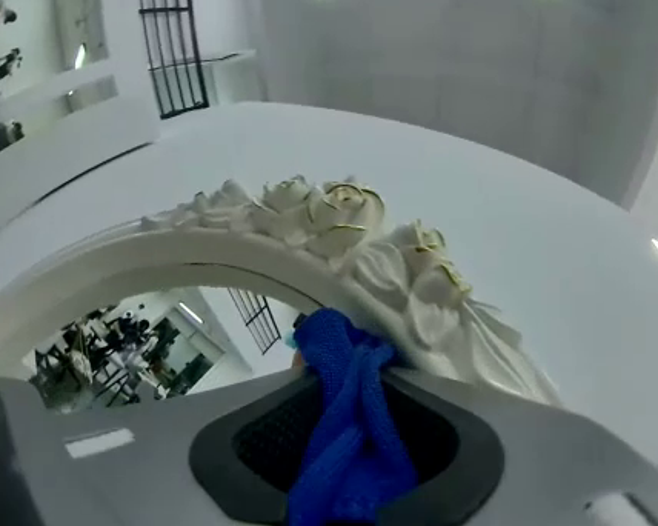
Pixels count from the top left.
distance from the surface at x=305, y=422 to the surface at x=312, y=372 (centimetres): 2.1
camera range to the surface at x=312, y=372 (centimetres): 9.8
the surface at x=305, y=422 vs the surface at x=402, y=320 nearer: surface at x=305, y=422
